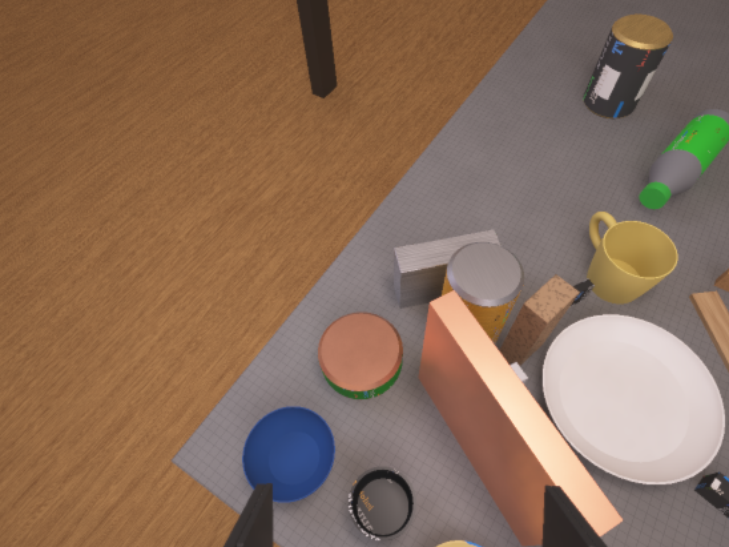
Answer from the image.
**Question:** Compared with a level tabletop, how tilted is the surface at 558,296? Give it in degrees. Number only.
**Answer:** 0

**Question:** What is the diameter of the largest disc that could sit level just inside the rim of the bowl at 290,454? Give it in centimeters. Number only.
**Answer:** 8.0

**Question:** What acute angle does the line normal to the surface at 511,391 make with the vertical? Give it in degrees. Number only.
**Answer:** 0

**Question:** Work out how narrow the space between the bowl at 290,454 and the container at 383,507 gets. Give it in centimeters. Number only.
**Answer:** 2.4

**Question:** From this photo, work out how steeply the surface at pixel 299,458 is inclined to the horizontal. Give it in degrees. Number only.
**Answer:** 0

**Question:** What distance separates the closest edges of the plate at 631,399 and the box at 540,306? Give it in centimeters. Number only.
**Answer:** 0.7

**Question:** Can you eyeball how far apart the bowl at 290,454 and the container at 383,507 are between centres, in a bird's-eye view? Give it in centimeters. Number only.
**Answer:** 9.3

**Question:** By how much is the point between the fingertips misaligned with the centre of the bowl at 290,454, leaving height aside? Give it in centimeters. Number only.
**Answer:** 11.8

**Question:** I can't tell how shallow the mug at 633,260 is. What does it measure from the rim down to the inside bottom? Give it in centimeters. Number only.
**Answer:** 6.0

